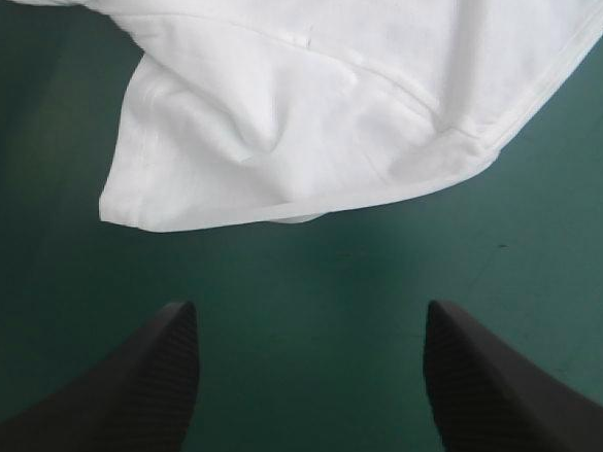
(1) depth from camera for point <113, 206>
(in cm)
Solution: 27.1cm
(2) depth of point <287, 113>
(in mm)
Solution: 259mm
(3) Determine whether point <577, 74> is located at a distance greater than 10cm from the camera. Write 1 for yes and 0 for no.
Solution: 1
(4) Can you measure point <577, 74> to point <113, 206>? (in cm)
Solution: 24.7cm
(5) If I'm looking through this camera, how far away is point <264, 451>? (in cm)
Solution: 28.0cm
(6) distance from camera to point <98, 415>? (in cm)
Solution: 7.5cm
